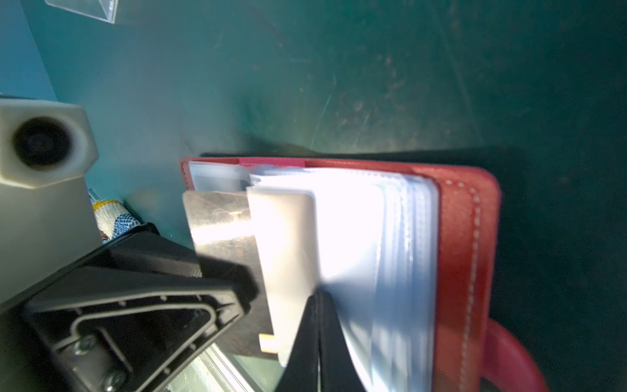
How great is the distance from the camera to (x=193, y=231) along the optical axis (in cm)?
10.2

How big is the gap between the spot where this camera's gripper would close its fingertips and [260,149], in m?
0.074

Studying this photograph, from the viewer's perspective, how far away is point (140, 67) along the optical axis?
0.490 feet

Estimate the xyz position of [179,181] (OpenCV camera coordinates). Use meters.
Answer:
(-0.100, -0.005, 0.164)

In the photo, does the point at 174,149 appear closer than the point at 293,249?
No

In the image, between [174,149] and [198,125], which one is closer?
[198,125]

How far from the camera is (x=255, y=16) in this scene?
8.2 centimetres

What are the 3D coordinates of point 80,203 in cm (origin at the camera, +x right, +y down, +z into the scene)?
(-11.7, 0.7, 11.0)

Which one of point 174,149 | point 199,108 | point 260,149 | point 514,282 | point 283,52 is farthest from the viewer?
point 174,149

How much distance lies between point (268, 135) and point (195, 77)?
0.187 feet

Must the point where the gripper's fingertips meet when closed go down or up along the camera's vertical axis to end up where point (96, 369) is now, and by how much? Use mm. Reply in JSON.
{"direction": "down", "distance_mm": 17}

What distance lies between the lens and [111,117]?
0.712 ft

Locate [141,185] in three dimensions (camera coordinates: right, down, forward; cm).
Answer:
(-17.3, -0.2, 22.1)

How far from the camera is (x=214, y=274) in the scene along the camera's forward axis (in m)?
0.106

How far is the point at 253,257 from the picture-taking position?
96 millimetres

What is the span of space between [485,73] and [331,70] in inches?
1.60

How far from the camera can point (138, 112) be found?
0.568 feet

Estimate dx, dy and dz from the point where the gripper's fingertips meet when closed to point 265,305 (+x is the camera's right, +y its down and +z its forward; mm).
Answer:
(-27, 0, 7)

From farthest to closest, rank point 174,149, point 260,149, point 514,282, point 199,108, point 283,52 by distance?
point 174,149 > point 199,108 > point 260,149 > point 283,52 > point 514,282

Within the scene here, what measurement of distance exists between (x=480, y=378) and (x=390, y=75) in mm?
87

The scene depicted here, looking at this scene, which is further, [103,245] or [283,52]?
[103,245]

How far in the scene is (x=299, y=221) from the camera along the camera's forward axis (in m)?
0.081

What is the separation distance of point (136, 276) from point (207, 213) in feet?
0.135

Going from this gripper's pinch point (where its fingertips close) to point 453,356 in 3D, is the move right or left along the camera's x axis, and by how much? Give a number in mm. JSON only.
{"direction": "right", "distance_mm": 38}

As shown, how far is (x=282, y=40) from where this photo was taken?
78mm

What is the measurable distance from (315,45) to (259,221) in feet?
0.201
